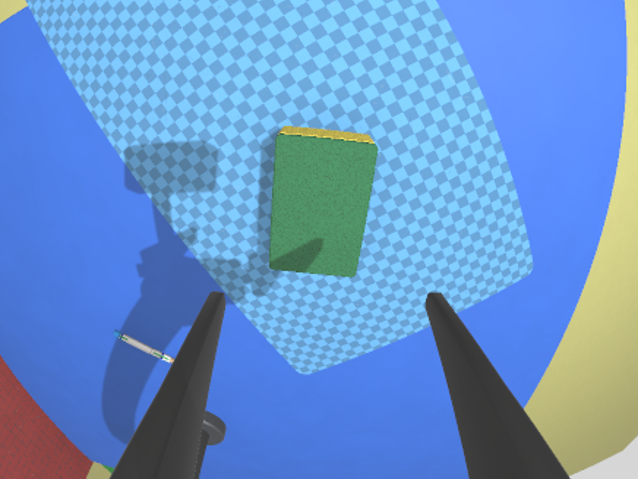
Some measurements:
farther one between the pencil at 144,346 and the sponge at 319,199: The pencil.
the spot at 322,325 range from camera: 0.34 m.
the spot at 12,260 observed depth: 0.32 m.
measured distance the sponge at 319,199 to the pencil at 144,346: 0.30 m.
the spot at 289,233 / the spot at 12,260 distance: 0.39 m.
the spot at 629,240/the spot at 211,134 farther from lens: The spot at 629,240.
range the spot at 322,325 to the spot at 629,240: 1.88 m.
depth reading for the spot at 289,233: 0.25 m.
